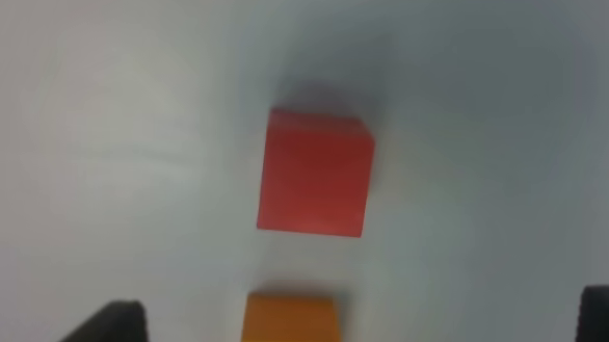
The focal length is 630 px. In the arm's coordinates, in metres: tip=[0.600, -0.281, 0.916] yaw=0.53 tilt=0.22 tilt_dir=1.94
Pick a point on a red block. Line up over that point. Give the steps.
Red block: pixel (315, 172)
Going straight down, the gripper lands at: (319, 185)
Offset right in the picture ≈ -0.001 m
Offset up in the picture ≈ 0.005 m
Picture right, in the arm's axes = (cos(yaw), sin(yaw)) = (cos(0.53), sin(0.53)) = (0.863, 0.506)
Picture up, in the arm's axes = (-sin(yaw), cos(yaw)) = (-0.506, 0.863)
Move = offset right × picture right + offset up × picture up = -0.001 × (0.863, 0.506) + 0.005 × (-0.506, 0.863) = (-0.003, 0.004) m
New position = tip + move = (0.600, -0.281) + (-0.003, 0.004) = (0.597, -0.277) m
Distance to move = √((-0.003)² + 0.004²) = 0.005 m
Lined up to begin with (within 0.02 m)? 0.005 < 0.02, so yes
